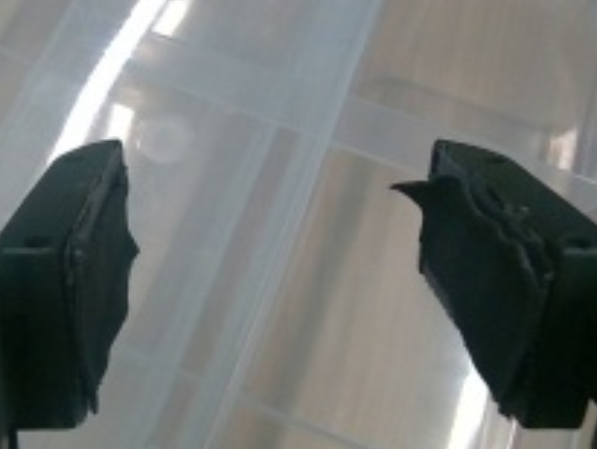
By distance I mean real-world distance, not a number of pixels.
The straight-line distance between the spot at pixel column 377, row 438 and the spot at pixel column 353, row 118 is 159 mm.
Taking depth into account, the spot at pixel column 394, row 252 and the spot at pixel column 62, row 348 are 250 mm apart.
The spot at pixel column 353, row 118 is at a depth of 338 mm.
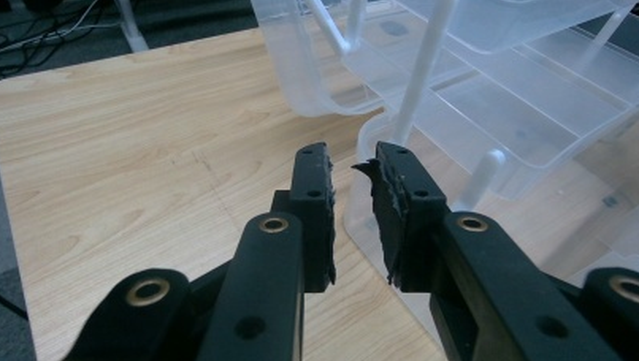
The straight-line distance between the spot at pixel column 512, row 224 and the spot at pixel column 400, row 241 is 309 mm.
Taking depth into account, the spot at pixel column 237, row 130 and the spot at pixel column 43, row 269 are 205 mm apart.
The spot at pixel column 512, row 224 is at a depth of 339 mm.
